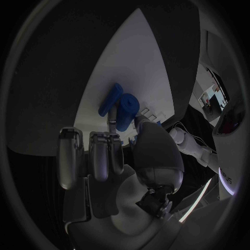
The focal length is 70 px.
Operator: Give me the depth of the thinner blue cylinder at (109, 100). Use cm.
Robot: Roughly 9.2 centimetres.
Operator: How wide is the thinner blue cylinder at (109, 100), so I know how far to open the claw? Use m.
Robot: Roughly 0.015 metres.
